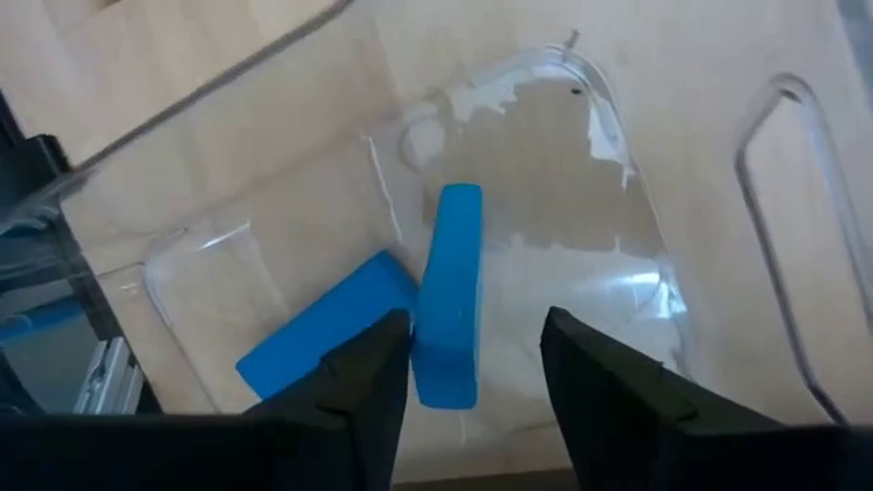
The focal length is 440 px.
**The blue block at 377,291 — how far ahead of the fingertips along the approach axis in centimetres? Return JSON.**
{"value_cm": 6.2}

